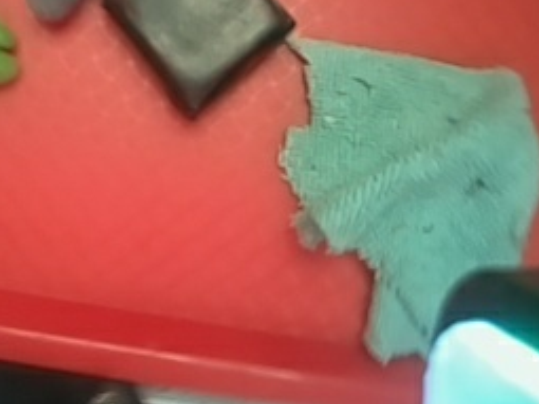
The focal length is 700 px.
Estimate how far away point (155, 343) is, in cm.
21.6
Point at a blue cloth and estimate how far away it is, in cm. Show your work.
Position in the image: (415, 168)
Edges: (390, 359), (424, 61)
Size in pixels = sqrt((424 - 390)^2 + (359 - 61)^2) = 300 px
Actual size ≈ 9.7 cm
Distance from the camera = focal length * actual size / size in pixels = 700 * 9.7 / 300 = 22.6 cm
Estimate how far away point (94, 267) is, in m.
0.228
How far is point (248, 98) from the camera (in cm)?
23.0
